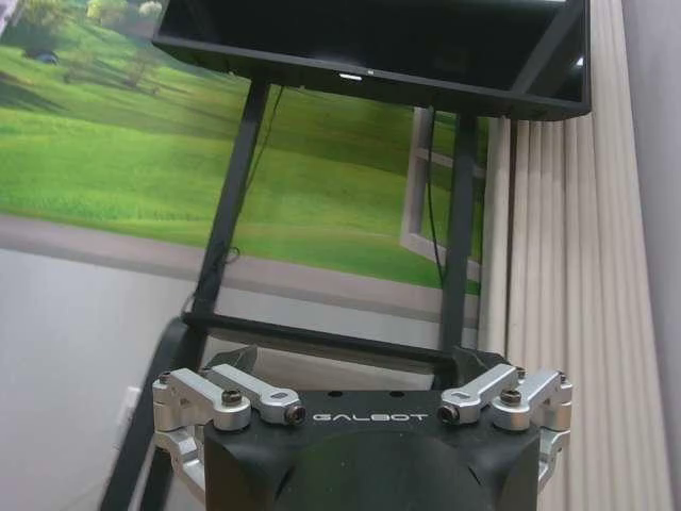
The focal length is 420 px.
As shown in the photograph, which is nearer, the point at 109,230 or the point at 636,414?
the point at 636,414

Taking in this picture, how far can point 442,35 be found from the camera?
0.894 meters

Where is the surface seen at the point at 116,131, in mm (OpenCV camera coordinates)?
(-557, -327, 1053)

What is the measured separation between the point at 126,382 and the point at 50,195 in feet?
1.623

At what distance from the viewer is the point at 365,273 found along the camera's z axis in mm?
997

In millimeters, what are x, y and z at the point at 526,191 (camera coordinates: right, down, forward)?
(435, -155, 935)

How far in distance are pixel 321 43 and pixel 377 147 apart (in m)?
0.305

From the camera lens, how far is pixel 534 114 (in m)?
0.895

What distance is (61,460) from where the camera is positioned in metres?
0.843

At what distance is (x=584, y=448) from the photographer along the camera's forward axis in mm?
780

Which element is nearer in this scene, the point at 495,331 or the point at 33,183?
the point at 495,331

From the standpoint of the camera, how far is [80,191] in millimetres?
1003

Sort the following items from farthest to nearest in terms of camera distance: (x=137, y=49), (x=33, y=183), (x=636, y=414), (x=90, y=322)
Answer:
1. (x=137, y=49)
2. (x=33, y=183)
3. (x=90, y=322)
4. (x=636, y=414)

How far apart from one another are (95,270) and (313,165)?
577 millimetres

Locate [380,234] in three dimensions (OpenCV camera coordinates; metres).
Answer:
(0.113, -0.060, 1.026)

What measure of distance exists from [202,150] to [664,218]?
1.100m

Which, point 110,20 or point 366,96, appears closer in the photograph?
point 366,96

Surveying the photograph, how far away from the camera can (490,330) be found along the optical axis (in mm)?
856

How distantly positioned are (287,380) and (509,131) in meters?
0.779

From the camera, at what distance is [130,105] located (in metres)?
1.076

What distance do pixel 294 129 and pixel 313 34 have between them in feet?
0.839

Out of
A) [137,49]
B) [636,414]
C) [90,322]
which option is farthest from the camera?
[137,49]

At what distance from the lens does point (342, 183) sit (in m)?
1.056
